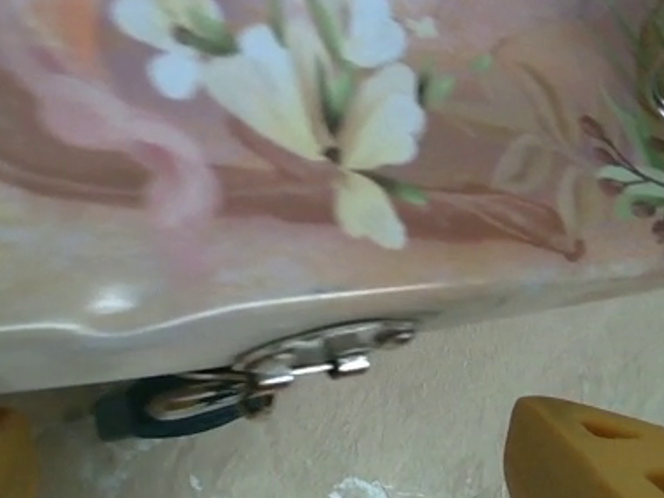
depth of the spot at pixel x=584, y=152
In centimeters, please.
9.3 cm
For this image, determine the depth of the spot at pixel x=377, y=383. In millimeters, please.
169 mm
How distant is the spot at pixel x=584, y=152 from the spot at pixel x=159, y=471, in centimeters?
9.9 cm
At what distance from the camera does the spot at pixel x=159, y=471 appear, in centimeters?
13.7 cm
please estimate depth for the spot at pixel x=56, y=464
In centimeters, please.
12.7 cm
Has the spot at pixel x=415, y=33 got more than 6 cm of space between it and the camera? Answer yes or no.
Yes
